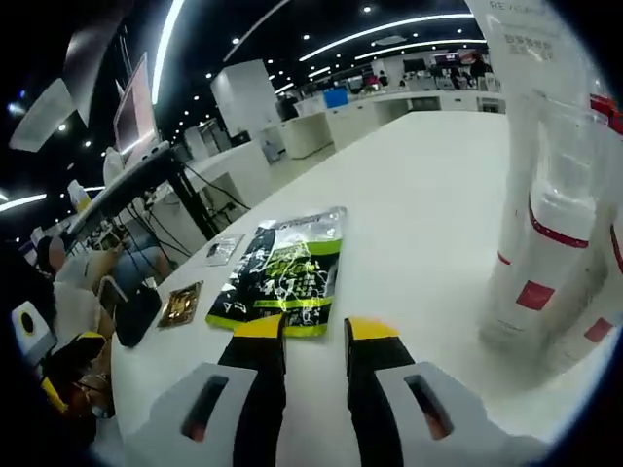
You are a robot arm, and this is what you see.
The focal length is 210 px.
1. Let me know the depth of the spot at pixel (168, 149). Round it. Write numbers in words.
one foot
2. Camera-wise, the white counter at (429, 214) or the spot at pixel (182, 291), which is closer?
the white counter at (429, 214)
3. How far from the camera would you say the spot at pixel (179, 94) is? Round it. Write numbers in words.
ten feet
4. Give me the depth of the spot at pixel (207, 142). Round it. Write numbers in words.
fourteen feet
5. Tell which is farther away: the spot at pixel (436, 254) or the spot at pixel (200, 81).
the spot at pixel (200, 81)
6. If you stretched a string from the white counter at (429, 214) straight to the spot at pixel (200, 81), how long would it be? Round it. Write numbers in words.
seventeen feet
